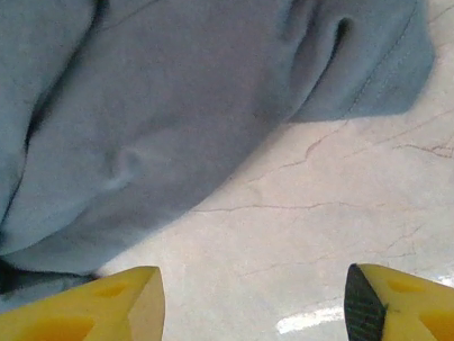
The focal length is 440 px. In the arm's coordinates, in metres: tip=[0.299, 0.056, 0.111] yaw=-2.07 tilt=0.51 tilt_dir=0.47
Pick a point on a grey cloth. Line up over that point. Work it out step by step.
Grey cloth: pixel (114, 16)
Where the gripper would land: (355, 165)
Error right in the picture ≈ -0.106 m
Error up in the picture ≈ 0.063 m
Picture right, in the arm's axes = (cos(yaw), sin(yaw)) = (cos(-2.07), sin(-2.07)) = (-0.479, -0.878)
Picture up, in the arm's axes = (-sin(yaw), cos(yaw)) = (0.878, -0.479)
Move = error right * picture right + error up * picture up = -0.106 * (-0.479, -0.878) + 0.063 * (0.878, -0.479) = (0.106, 0.063) m
Target = tip + move = (0.299, 0.056) + (0.106, 0.063) = (0.405, 0.119) m
Distance to move = sqrt(0.106^2 + 0.063^2) = 0.123 m
Lined up before the move (within 0.02 m)? 0.123 >= 0.02, so no
